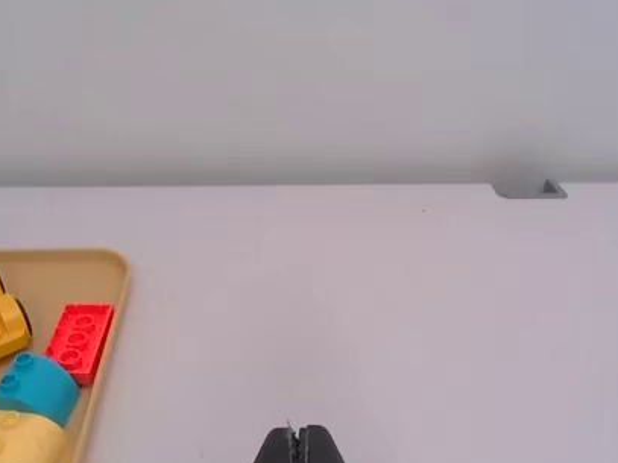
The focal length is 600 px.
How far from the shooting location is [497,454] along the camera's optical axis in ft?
1.029

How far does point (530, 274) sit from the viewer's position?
0.453 meters

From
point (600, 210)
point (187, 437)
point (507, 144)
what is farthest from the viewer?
point (507, 144)

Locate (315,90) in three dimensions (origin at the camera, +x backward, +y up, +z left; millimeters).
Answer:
(-551, 130, -5)

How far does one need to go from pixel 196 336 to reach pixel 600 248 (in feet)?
1.083

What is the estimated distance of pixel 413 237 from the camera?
0.491 m

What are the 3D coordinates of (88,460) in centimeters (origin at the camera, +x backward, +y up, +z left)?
(-30.0, -11.9, 11.5)

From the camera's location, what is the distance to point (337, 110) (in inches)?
22.12

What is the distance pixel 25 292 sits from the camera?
1.363 feet

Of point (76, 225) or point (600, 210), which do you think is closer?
point (76, 225)

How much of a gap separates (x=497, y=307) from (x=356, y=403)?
137 mm

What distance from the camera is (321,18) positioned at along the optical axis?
51.8cm

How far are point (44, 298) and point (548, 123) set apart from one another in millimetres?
478

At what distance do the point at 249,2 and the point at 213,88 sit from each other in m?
0.083

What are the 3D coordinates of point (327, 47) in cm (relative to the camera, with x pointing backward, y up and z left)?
(-53.1, 16.3, -1.6)

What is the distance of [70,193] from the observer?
0.539 metres

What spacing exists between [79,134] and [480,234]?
377 millimetres

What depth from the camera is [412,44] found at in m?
0.535

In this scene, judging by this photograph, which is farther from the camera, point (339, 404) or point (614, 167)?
point (614, 167)

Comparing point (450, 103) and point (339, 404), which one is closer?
point (339, 404)

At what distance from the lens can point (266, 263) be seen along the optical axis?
0.455 meters

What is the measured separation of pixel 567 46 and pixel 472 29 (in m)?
0.090

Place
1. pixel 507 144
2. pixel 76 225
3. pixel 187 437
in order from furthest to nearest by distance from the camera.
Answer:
1. pixel 507 144
2. pixel 76 225
3. pixel 187 437
